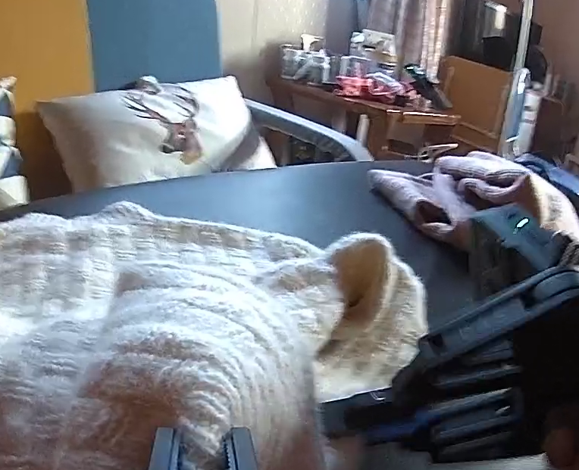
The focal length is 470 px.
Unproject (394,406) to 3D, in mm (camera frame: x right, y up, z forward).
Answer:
(45, -68, 177)

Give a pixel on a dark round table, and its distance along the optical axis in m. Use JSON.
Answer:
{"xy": [286, 197], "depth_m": 0.588}

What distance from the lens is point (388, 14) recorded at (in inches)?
67.51

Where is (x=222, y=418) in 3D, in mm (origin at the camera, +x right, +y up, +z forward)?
(-18, -51, 120)

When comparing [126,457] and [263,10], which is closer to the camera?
[126,457]

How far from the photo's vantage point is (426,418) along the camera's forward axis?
0.574 ft

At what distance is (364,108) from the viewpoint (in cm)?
132.4

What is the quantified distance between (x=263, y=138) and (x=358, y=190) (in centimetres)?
59.5

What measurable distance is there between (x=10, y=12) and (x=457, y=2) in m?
2.276

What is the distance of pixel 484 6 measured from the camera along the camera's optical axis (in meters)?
2.311

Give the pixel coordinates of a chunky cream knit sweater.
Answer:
(74, 334)

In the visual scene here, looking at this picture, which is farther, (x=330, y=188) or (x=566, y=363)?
(x=330, y=188)

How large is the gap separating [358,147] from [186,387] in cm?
87.9

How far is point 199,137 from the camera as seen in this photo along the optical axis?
98.5cm

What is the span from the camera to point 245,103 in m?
1.150

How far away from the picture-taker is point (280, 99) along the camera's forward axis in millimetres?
1624

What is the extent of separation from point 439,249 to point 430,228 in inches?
1.39

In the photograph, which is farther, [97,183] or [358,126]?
[358,126]

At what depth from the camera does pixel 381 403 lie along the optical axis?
0.590ft
